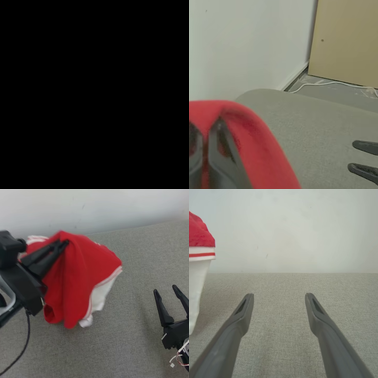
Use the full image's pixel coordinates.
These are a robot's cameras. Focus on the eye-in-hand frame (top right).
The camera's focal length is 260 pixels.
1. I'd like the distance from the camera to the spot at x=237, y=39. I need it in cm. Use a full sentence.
The distance between the lens and the spot at x=237, y=39 is 71.6 cm.
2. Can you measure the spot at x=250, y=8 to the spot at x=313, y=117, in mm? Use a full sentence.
The distance of the spot at x=250, y=8 from the spot at x=313, y=117 is about 364 mm.
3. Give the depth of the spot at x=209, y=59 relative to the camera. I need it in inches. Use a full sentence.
Relative to the camera, the spot at x=209, y=59 sits at a depth of 24.4 in.
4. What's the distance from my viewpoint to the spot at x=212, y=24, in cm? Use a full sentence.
In camera coordinates, the spot at x=212, y=24 has a depth of 60.0 cm.
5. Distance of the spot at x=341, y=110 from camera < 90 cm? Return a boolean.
true
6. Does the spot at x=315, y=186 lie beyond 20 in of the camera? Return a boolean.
false
